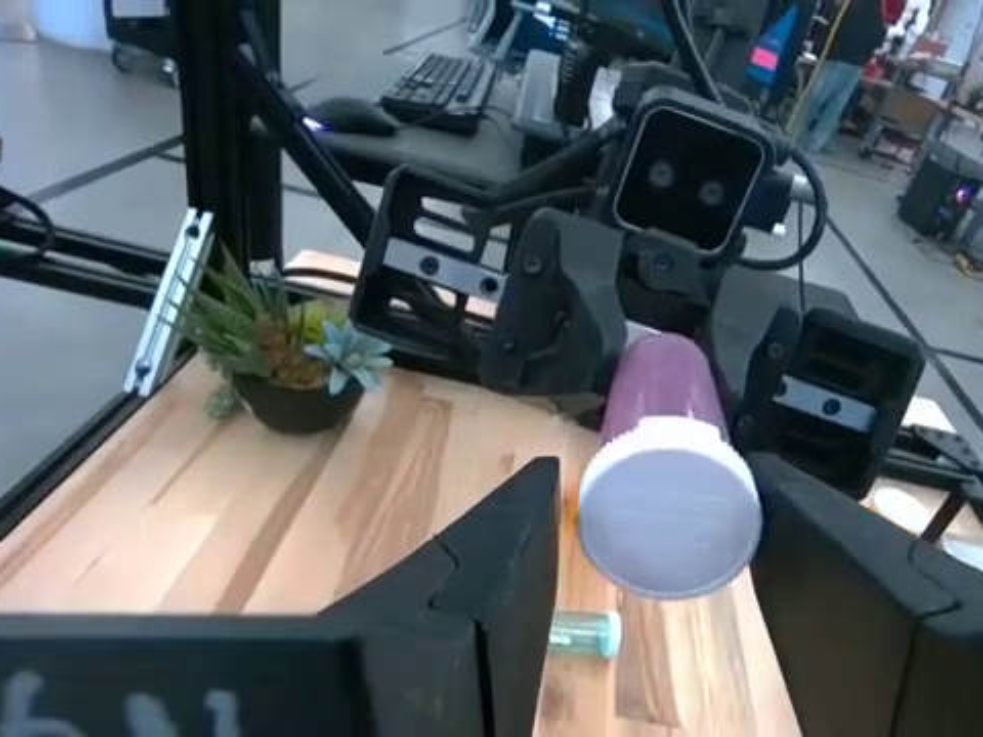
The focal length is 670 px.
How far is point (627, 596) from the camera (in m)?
0.45
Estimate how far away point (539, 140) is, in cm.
96.4
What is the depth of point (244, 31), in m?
0.46
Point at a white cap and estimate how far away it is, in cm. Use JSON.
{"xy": [668, 492], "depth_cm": 9.5}
